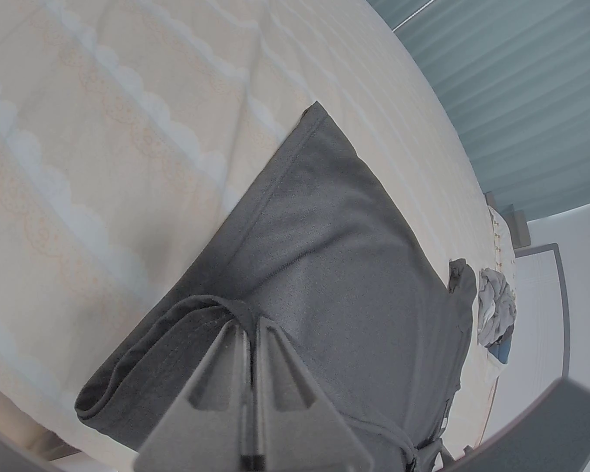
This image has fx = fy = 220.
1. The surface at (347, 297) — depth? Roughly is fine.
188 millimetres
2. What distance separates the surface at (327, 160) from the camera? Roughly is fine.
199 millimetres
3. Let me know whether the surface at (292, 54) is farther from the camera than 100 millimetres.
yep
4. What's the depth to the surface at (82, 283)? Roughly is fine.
78 millimetres
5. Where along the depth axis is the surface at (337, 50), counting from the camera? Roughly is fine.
290 millimetres
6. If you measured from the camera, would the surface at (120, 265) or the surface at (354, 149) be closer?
the surface at (120, 265)
